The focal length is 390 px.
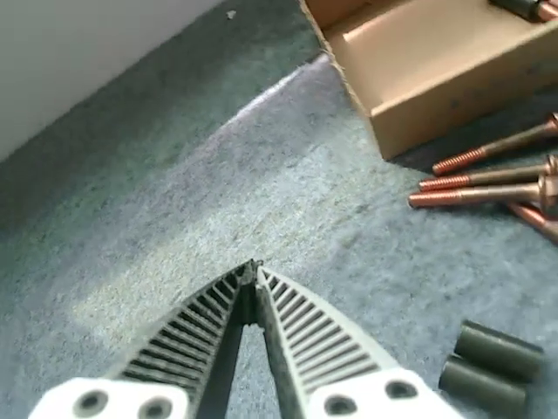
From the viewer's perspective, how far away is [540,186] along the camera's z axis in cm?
19.4

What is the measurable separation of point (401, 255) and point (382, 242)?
0.01 meters

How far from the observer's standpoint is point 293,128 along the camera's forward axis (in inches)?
11.92

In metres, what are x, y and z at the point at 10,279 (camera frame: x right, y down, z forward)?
(-0.250, 0.065, 0.366)

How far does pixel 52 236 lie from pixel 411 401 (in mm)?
377

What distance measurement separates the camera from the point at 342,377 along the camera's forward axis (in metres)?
0.08

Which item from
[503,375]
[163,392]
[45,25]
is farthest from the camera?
[45,25]

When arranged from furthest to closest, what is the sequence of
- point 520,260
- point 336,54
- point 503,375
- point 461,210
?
point 336,54 → point 461,210 → point 520,260 → point 503,375

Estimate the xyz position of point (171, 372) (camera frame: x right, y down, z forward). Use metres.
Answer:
(-0.023, 0.035, 0.084)

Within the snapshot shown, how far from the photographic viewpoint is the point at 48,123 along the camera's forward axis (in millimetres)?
449

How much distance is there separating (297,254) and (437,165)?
0.10 m

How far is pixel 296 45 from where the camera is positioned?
34.1 cm

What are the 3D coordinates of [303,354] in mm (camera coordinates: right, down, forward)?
(6, 33, 90)

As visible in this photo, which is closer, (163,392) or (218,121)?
(163,392)

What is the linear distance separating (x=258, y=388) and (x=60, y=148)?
0.34m

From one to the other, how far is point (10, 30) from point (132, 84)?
11.4 centimetres

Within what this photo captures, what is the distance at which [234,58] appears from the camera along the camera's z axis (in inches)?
14.50

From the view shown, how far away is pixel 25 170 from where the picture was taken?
0.43 meters

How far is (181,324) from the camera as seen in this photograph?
9.7 cm

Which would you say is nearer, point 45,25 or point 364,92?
point 364,92

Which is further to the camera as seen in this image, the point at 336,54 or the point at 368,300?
the point at 336,54

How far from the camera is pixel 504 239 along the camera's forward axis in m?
0.21

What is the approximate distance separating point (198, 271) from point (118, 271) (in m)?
0.08
